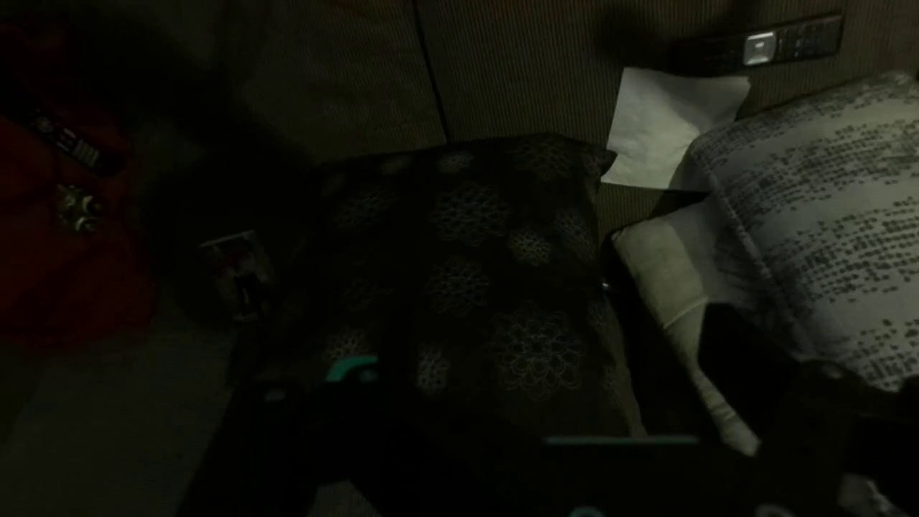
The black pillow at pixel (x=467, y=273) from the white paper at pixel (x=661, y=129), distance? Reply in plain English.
The distance separating the black pillow and the white paper is roughly 35.9 cm.
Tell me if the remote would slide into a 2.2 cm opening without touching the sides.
No
